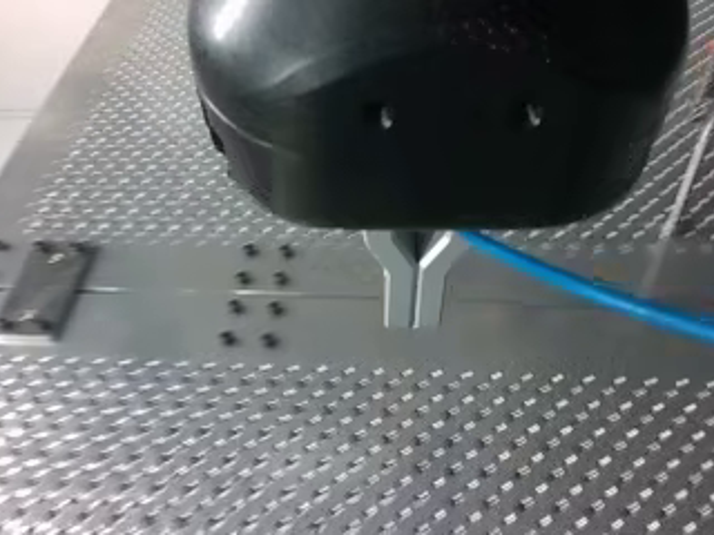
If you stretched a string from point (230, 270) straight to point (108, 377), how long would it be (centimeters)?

12.3 cm

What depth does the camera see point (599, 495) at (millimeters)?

396 mm

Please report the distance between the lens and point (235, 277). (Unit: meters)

0.530 m

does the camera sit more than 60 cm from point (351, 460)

no

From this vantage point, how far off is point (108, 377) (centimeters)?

47.4 cm

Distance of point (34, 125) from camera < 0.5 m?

no

